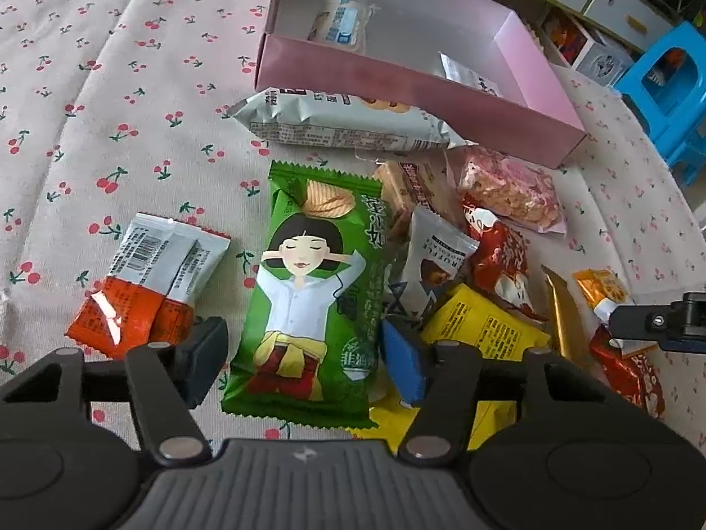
**Question:** To give the long silver packet located at (341, 124) more sideways clearance from the orange-and-white packet located at (153, 284), which way should the long silver packet located at (341, 124) be slid in the image, right or left?
**Answer:** right

**Question:** Counting pixel columns from the left edge, does the orange-and-white packet located at (153, 284) come after the middle column?
**Answer:** no

